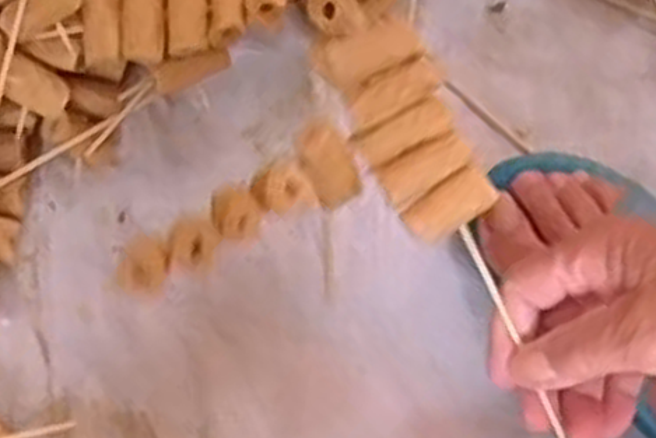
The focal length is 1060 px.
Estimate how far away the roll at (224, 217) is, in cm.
41.8
